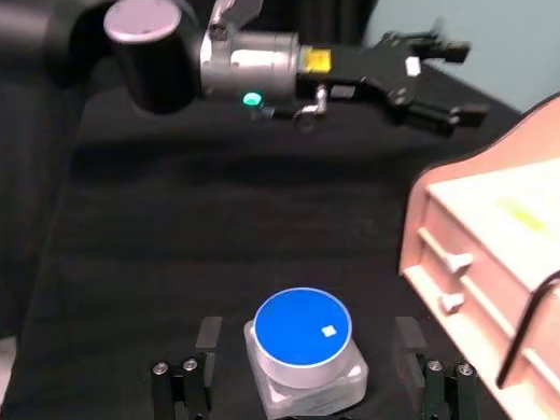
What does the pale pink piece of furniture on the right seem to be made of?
Painted wood
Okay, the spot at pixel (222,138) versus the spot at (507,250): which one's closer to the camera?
The spot at (507,250).
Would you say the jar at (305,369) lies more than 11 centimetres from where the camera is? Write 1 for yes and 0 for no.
1
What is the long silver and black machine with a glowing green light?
A robot arm
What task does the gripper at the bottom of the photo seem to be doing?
Getting ready to grasp the blue-topped container
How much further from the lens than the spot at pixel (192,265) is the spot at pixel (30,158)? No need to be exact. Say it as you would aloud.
Forty-five centimetres.
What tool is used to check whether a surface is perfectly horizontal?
A spirit level
